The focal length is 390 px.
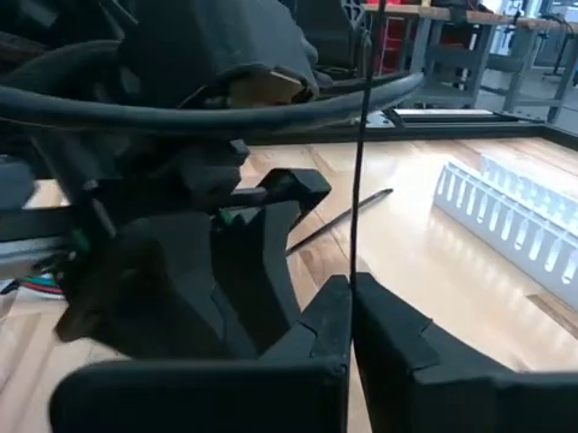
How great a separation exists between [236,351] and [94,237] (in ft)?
0.18

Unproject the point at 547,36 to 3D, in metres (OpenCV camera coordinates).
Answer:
(2.060, -1.436, 2.980)

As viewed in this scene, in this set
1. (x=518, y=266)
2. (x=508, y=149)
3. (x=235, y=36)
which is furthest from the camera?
(x=508, y=149)

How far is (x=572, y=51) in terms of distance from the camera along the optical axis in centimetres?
292.6

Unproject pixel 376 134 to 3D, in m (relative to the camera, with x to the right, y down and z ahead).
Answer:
(0.120, -0.113, 0.529)

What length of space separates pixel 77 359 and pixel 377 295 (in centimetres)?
17.3

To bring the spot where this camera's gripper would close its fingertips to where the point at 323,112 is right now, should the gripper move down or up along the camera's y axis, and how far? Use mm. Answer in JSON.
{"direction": "up", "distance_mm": 47}

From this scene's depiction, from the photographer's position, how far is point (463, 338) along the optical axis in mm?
216

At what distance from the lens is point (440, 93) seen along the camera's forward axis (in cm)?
301.9

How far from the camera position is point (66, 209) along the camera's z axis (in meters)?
0.12

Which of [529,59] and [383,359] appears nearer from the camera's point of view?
[383,359]

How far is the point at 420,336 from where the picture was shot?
6.8cm

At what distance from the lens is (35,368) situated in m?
0.19

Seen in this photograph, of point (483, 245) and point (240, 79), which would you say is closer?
point (240, 79)

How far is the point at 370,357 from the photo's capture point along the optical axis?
82 millimetres

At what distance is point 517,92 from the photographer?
2.98m

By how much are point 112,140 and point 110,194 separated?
0.02 meters

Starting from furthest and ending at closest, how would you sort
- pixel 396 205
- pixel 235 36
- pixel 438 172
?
pixel 438 172 → pixel 396 205 → pixel 235 36

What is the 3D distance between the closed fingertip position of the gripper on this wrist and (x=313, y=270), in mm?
163

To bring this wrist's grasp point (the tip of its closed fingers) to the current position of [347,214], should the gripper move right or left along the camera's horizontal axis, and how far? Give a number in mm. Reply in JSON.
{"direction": "right", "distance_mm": 35}

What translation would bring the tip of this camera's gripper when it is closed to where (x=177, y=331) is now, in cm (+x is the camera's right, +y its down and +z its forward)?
(-5.2, 1.7, 1.6)

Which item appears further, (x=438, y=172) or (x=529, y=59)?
(x=529, y=59)

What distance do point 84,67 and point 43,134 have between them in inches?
1.06

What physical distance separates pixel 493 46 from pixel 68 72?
352.6 centimetres

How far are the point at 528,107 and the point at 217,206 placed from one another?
3.81 metres

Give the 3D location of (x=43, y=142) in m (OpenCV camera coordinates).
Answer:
(-0.074, -0.022, 0.123)

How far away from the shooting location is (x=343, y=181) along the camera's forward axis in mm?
411
